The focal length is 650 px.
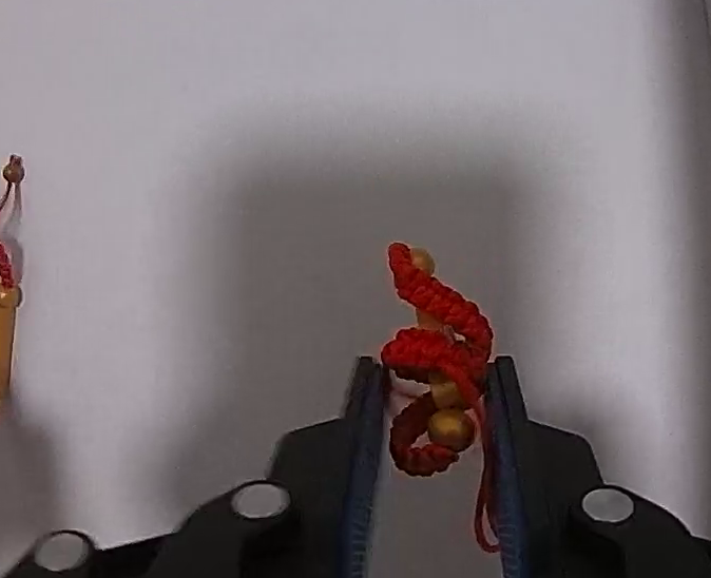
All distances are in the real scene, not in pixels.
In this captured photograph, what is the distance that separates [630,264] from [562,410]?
41 millimetres

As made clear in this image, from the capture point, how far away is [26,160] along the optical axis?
0.612ft

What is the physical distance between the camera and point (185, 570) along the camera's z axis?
2.59 inches

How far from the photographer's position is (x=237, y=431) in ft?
0.560

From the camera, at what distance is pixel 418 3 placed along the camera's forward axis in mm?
167

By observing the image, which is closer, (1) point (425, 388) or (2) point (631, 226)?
(1) point (425, 388)

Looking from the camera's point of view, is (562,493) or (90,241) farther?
(90,241)

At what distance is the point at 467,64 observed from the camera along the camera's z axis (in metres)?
0.164

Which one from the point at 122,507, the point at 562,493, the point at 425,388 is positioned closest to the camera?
the point at 562,493

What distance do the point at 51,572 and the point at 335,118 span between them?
0.442 feet

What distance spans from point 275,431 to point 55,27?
0.480 ft

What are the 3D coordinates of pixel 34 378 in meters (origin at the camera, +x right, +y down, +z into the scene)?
(-0.099, 0.029, 0.182)

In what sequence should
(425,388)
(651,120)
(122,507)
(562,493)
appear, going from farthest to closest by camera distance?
(122,507) → (651,120) → (425,388) → (562,493)

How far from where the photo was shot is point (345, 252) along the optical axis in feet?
0.549

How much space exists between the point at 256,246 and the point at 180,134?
0.040 meters

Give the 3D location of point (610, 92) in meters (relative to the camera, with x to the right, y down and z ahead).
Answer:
(0.067, -0.052, 0.157)

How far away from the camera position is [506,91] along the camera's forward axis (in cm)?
16.2

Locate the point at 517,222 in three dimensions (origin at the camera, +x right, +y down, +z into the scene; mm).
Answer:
(41, -17, 160)

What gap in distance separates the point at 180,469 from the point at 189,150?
0.292ft

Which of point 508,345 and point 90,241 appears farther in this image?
point 90,241

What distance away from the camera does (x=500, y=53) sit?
16.3cm

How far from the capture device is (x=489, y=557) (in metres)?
0.158

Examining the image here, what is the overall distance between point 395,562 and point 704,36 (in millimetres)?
168
